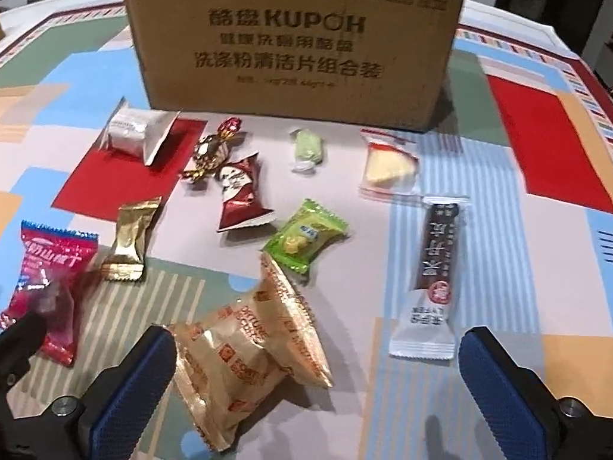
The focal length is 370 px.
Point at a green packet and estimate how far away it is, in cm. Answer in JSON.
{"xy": [313, 227], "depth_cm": 20.3}
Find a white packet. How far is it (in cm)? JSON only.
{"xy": [423, 332], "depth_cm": 17.1}
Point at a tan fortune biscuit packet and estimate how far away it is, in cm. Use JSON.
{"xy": [260, 339], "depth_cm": 13.4}
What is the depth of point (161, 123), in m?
0.240
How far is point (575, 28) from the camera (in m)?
2.007
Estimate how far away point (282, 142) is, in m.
0.261
